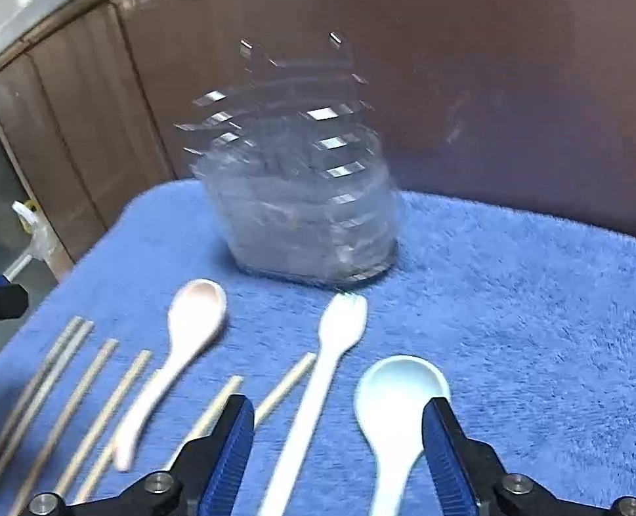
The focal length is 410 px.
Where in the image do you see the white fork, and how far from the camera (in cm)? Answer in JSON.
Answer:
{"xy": [309, 418], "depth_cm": 21.4}

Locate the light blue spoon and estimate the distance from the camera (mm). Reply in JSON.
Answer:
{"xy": [394, 431], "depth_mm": 194}

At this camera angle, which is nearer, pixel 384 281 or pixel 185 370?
pixel 185 370

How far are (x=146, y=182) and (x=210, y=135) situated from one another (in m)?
0.334

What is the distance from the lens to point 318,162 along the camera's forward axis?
0.256 m

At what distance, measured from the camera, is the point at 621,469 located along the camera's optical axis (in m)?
0.150

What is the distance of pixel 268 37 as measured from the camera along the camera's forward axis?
0.338 m

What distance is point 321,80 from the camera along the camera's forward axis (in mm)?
348

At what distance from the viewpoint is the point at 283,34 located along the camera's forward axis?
0.331 metres

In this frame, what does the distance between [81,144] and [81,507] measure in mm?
650

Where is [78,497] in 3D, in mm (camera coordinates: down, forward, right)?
(149, 193, -158)

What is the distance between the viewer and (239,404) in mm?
104

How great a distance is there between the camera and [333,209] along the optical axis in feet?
0.858

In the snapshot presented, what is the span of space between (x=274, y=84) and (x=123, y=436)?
33.1 cm

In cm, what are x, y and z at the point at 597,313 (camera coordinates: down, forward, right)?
(3.4, 23.2, 19.5)

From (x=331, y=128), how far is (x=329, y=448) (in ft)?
0.622

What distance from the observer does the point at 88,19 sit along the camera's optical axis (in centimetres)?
39.0

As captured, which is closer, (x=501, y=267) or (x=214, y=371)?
(x=214, y=371)

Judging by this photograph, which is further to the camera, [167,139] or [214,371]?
[167,139]
